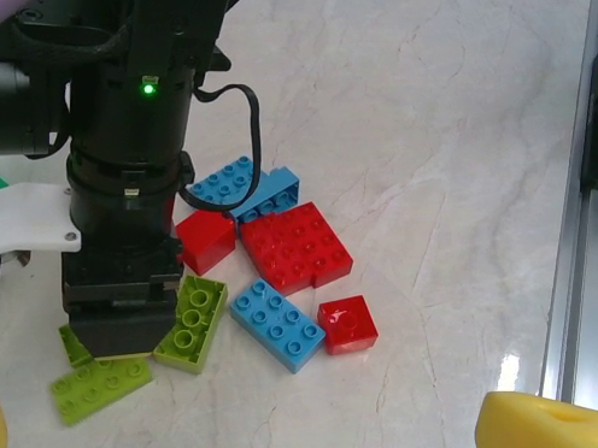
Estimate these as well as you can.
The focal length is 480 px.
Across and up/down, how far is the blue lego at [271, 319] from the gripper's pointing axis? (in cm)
Right 2.4 centimeters, then down 12.0 centimeters.
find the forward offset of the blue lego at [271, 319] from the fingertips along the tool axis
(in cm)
20.1 centimeters.
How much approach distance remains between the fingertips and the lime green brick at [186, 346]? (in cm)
19.4 centimeters.
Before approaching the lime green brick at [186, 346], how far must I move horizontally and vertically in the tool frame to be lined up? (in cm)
Left 3.5 centimeters, then down 13.7 centimeters.
